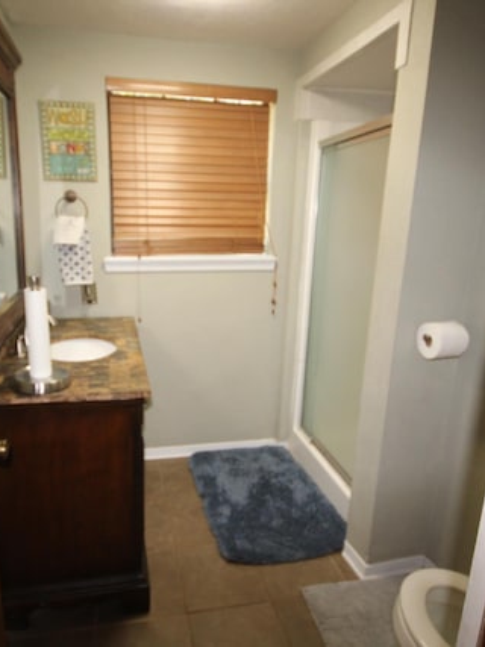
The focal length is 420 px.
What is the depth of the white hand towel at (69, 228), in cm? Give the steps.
Endpoints: (52, 229), (85, 229)
Actual size ≈ 16.0 cm
Size in the image = 85 − 52 = 33 px
Depth = focal length × actual size / size in the image = 420 × 16.0 / 33 = 203.6 cm
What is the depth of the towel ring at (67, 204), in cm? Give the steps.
Endpoints: (54, 208), (88, 208)
Actual size ≈ 17.4 cm
Size in the image = 88 − 54 = 34 px
Depth = focal length × actual size / size in the image = 420 × 17.4 / 34 = 214.9 cm
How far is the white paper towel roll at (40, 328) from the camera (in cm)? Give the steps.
Endpoints: (35, 288), (40, 381)
Actual size ≈ 29.7 cm
Size in the image = √((40 − 35)² + (381 − 288)²) = 93 px
Depth = focal length × actual size / size in the image = 420 × 29.7 / 93 = 134.1 cm
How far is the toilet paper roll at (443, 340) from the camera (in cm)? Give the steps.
Endpoints: (416, 340), (470, 340)
Actual size ≈ 18.5 cm
Size in the image = 470 − 416 = 54 px
Depth = focal length × actual size / size in the image = 420 × 18.5 / 54 = 143.9 cm
